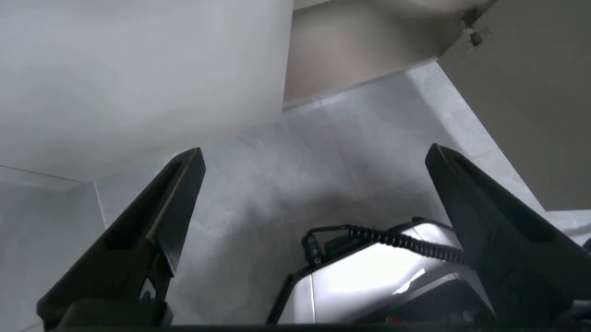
Query: what's the real distance the spot at pixel (350, 296) to the floor at (388, 120)
Use metres. Answer in JSON.
Result: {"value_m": 0.448}
Query: Tell me the distance from the viewpoint to the floor at (388, 120). Use metres. Answer in JSON.
Result: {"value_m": 0.739}
Query: How far is the spot at pixel (391, 55) from where the picture was taken? Use metres. Answer in JSON.
Result: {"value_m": 0.622}
Query: How far is the spot at pixel (534, 78) to the spot at pixel (565, 14)? Use metres. Answer in JSON.
Result: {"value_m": 0.103}
Query: How much extra depth does the spot at pixel (307, 155) have over the spot at pixel (565, 14)? Use metres. Answer in JSON.
Result: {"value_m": 0.297}
Query: How far away does the spot at pixel (534, 78) sit from the point where this was shot? Use metres. Answer in JSON.
Result: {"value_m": 0.486}
Query: Can you measure the spot at pixel (253, 165) to the spot at pixel (387, 109)? Use metres. Answer in JSON.
Result: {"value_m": 0.355}
Query: Which one is farther, camera-wise: the spot at pixel (350, 296) or the spot at pixel (253, 165)? Answer in JSON.
Result: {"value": "spot at pixel (253, 165)"}
